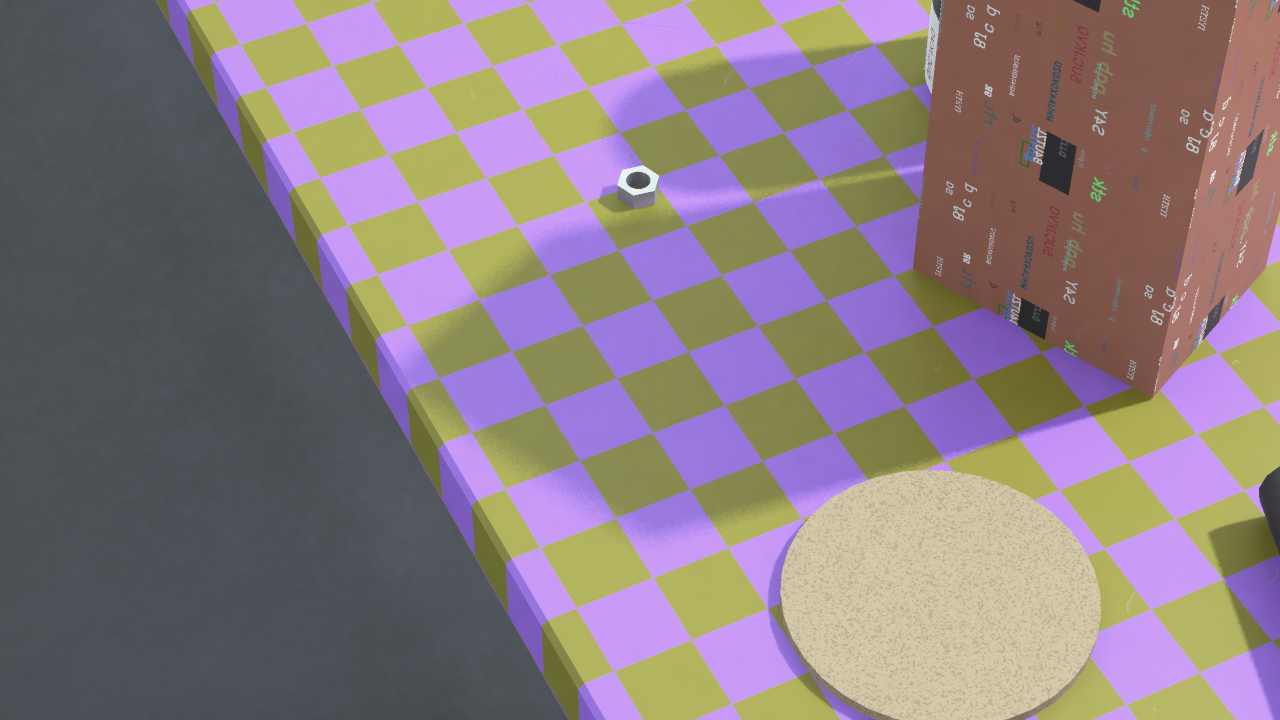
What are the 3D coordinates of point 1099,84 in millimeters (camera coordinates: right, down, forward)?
(133, -80, 787)

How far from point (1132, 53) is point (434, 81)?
0.28m

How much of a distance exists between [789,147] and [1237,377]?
0.572 ft

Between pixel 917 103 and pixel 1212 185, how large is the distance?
0.17 m

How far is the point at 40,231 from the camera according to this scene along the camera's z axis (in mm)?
1906

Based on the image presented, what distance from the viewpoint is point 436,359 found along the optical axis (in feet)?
2.85

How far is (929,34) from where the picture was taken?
36.78 inches

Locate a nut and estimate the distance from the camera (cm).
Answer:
[638,179], 91.9 cm

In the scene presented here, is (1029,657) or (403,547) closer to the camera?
(1029,657)

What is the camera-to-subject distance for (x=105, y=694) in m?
1.64

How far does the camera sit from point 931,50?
933mm

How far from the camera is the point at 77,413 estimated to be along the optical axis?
1793mm

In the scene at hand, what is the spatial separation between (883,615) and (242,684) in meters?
0.92

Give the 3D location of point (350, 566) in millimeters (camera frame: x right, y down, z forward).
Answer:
(-182, 130, 1709)

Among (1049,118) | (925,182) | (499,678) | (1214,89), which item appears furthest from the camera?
(499,678)

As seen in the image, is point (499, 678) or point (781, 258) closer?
point (781, 258)

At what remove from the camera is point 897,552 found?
31.94 inches

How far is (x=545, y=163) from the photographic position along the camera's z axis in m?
0.93
